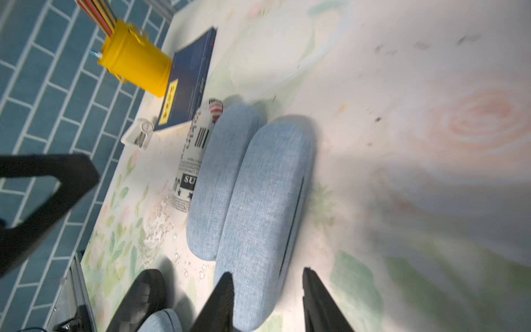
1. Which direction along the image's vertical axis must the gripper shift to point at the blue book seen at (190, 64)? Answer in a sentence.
Going by the hand-eye camera, the hand must shift toward the blue book seen at (190, 64) up.
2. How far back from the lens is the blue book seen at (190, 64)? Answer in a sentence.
From where the picture was taken, the blue book seen at (190, 64) is about 0.368 m away.
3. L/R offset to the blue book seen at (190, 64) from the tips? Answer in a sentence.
To be in line with the blue book seen at (190, 64), the fingertips should slide 0.154 m to the left.
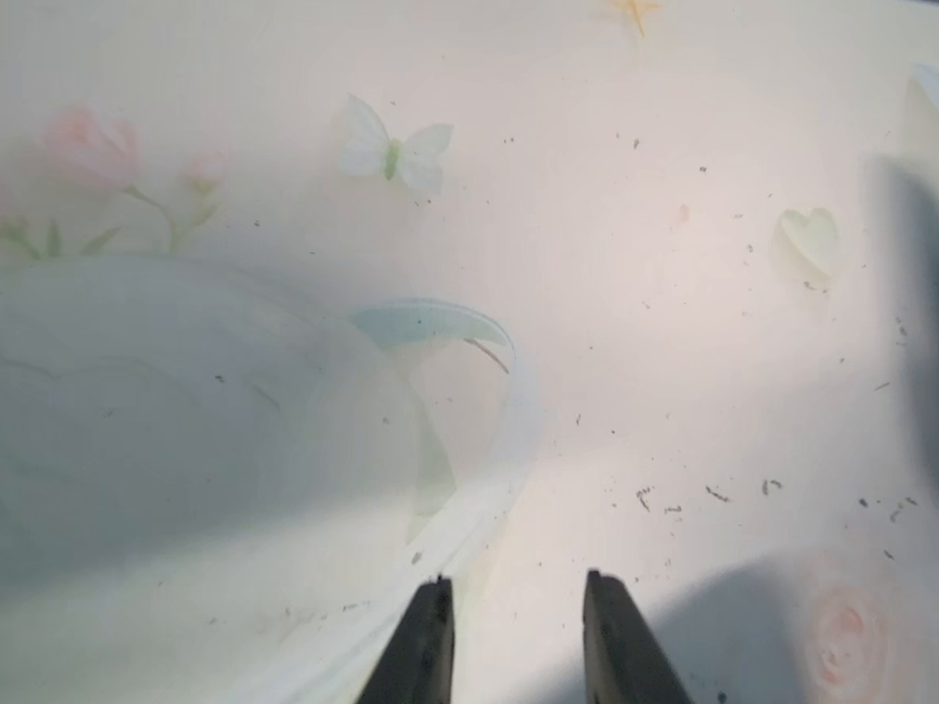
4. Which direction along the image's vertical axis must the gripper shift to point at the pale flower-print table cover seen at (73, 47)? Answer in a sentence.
Going by the hand-eye camera, the hand must shift toward the pale flower-print table cover seen at (73, 47) up.
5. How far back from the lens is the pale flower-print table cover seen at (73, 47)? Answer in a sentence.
From where the picture was taken, the pale flower-print table cover seen at (73, 47) is about 0.179 m away.
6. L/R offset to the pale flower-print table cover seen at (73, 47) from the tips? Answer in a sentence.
To be in line with the pale flower-print table cover seen at (73, 47), the fingertips should slide 0.148 m to the left.
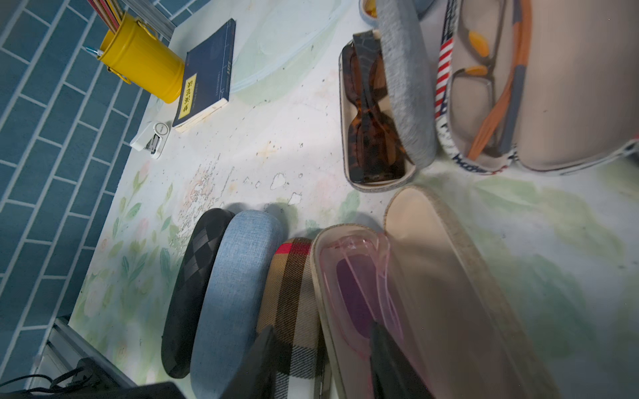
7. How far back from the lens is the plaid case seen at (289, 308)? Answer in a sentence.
From where the picture was taken, the plaid case seen at (289, 308) is about 0.168 m away.
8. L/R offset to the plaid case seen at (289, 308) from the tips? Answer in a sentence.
To be in line with the plaid case seen at (289, 308), the fingertips should slide 0.025 m to the left.
